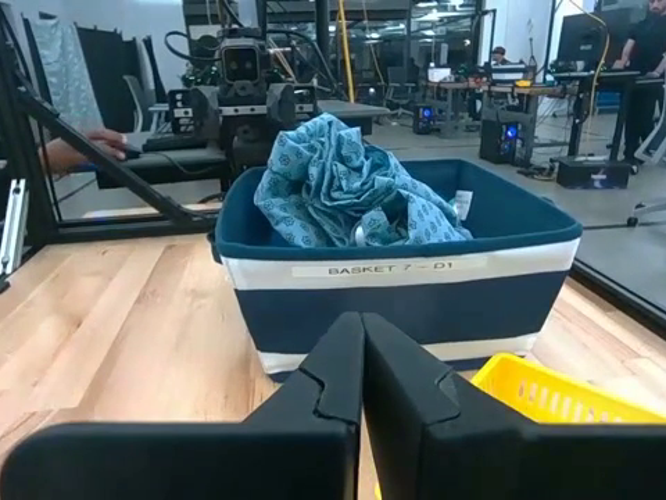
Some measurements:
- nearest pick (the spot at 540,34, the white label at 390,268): white label at 390,268
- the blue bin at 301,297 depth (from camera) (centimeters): 32.9
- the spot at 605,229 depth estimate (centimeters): 308.3
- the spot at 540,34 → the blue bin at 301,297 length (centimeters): 546.1
